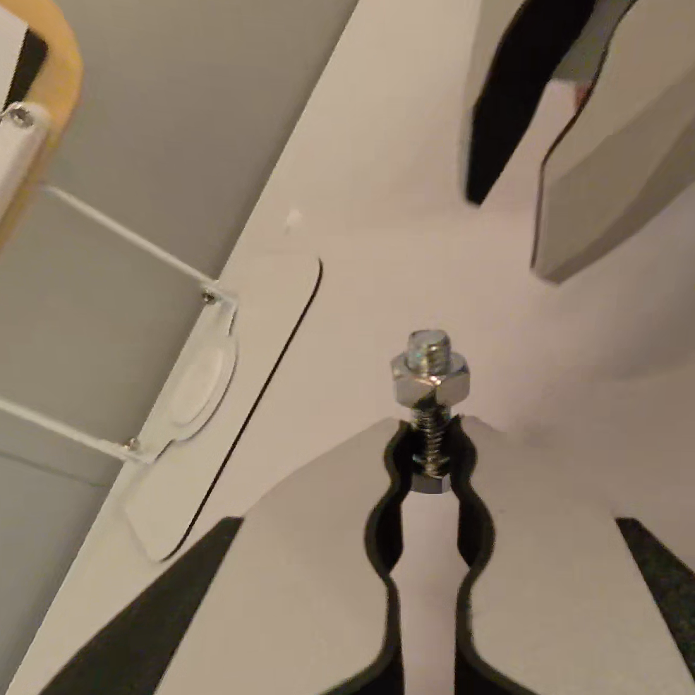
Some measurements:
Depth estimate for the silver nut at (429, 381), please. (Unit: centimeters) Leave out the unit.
11.7
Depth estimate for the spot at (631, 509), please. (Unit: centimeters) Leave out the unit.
14.4
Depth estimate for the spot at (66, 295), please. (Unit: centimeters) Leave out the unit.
50.4
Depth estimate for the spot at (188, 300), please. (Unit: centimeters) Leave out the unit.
54.8
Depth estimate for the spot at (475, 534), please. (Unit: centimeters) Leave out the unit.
9.3
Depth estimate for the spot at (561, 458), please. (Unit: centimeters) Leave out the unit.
17.1
